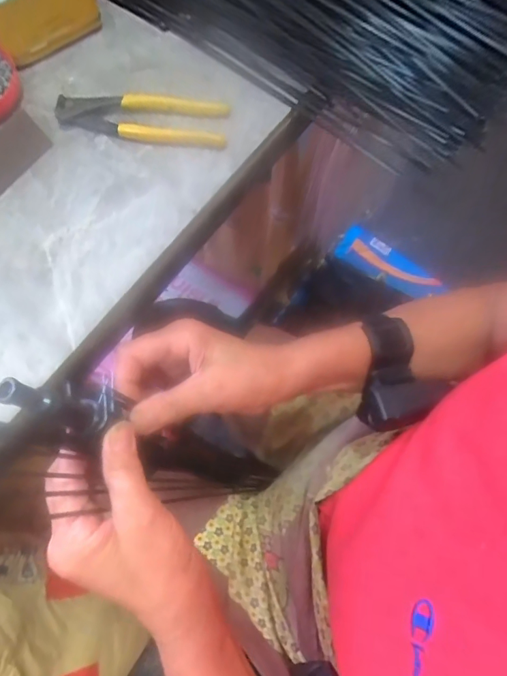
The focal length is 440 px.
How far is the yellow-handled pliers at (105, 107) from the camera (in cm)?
43.4
